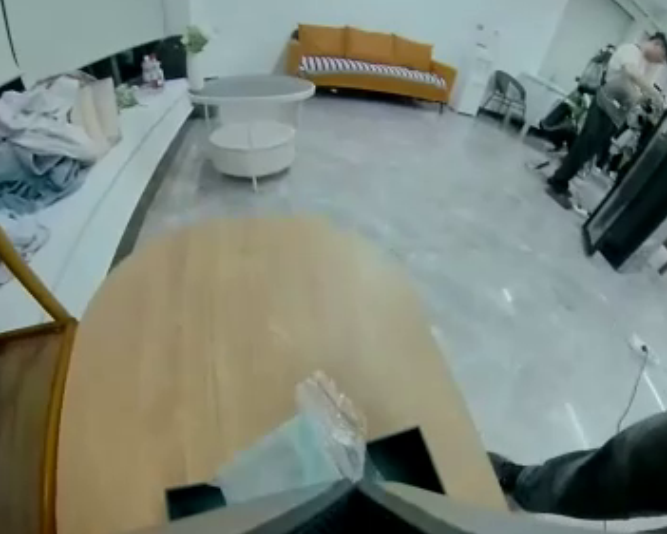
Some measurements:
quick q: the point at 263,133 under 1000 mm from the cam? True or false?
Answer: false
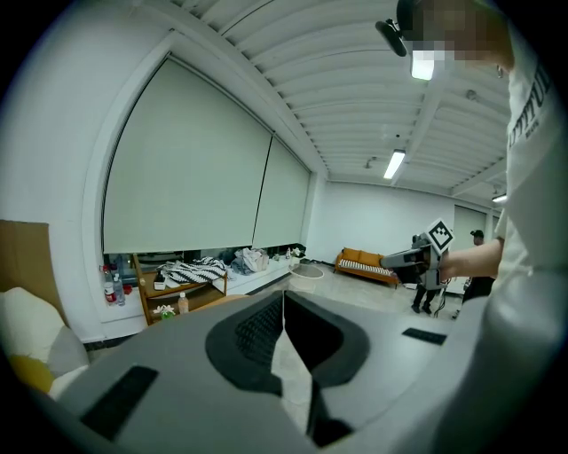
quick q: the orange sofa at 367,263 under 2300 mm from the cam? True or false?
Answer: false
